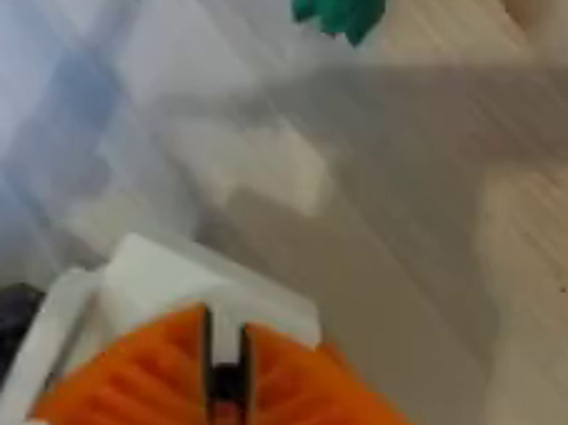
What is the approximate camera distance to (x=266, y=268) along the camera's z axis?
0.385m

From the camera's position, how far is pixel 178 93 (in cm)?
37.9

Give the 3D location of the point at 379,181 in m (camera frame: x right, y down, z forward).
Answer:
(0.038, -0.012, 0.378)

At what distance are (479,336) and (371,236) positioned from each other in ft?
0.199

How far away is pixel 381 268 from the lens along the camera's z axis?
38.1 centimetres

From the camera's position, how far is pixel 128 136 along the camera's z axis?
1.255ft

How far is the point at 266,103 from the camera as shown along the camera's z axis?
0.378 metres

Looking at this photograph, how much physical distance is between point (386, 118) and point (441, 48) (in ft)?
0.111

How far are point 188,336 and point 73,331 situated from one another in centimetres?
3.8

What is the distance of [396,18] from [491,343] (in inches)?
5.39

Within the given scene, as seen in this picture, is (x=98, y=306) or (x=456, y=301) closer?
(x=98, y=306)

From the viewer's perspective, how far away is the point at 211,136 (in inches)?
14.97

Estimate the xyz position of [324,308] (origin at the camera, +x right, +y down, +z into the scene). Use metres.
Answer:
(0.016, 0.041, 0.384)

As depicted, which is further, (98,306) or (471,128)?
(471,128)

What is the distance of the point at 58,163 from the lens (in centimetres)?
38.6

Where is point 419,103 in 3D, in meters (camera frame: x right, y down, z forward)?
(0.053, -0.043, 0.374)

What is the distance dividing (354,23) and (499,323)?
0.441 feet

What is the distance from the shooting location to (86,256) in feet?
1.275

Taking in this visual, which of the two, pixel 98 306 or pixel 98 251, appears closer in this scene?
pixel 98 306

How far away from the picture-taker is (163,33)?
14.85 inches

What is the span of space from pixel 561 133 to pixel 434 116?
1.95 inches
